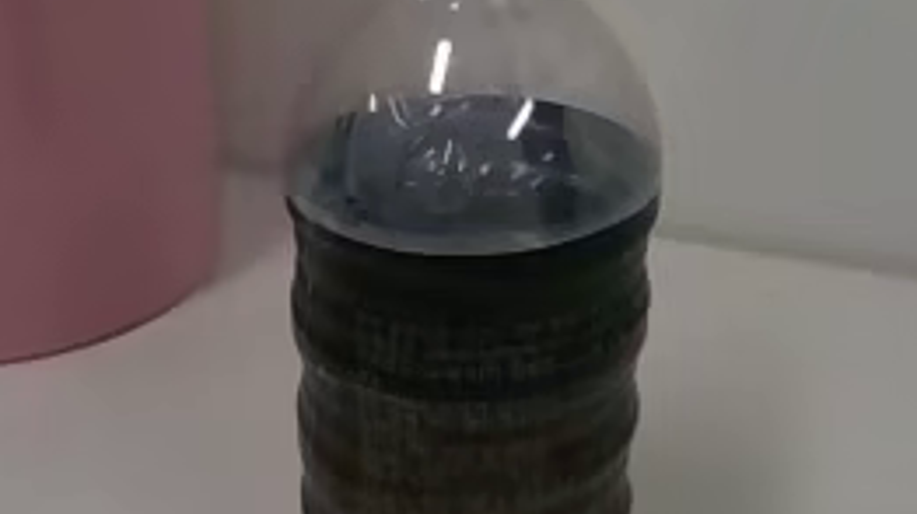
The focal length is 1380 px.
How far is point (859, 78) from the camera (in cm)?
43.2
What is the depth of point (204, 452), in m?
0.379
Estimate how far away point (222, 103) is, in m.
0.528
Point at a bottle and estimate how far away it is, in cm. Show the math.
Pixel: (474, 204)
Endpoints: (295, 269), (645, 269)
Size in the image = 645 - 295 = 350 px
Real size ≈ 6.3 cm
Depth = focal length · real size / size in the image = 1380 · 6.3 / 350 = 24.8 cm
